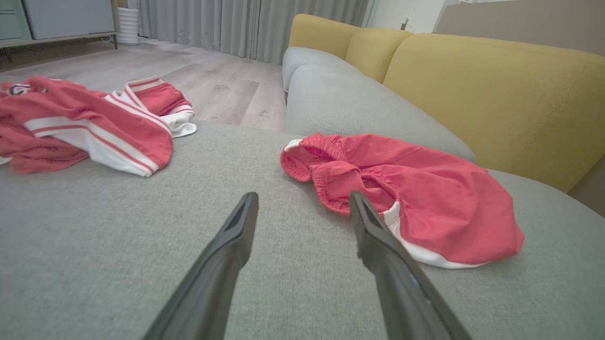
Do you think the surface at (410, 70) or the surface at (132, 185) is closer to the camera? surface at (132, 185)
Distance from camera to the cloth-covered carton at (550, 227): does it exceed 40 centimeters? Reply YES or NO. No cloth-covered carton in this image
Locate a yellow backrest and estimate the distance from the camera (cm). (496, 95), 72.1 centimeters
What's the z-distance of the shorts at (416, 203) from the camera in cm? 25.0
Give a pixel on any jersey, and its distance along the optical axis in cm. (95, 127), 22.3 centimeters
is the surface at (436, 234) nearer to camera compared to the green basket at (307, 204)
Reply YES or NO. Not in the image
